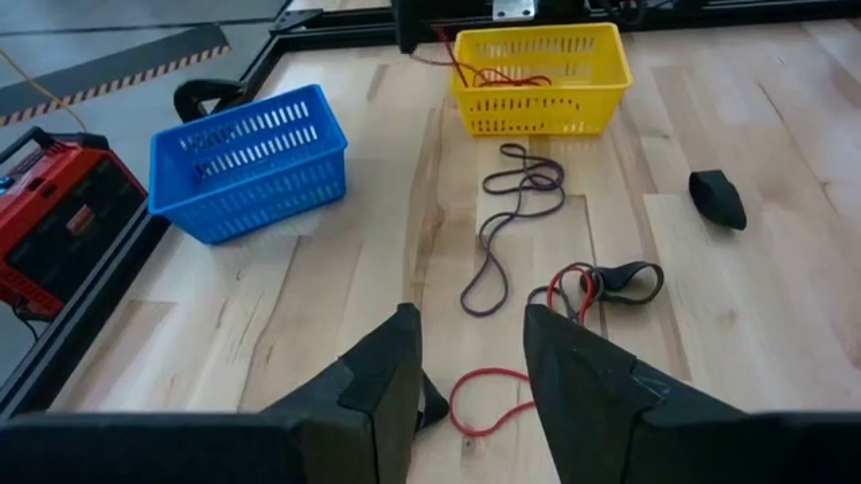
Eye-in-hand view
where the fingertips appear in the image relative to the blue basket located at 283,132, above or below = below
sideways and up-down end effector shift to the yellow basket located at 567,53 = 123 millimeters right, 89 millimeters up
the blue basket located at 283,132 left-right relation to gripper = left
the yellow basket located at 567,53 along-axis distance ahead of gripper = 384 millimeters
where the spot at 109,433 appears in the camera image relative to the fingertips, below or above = below
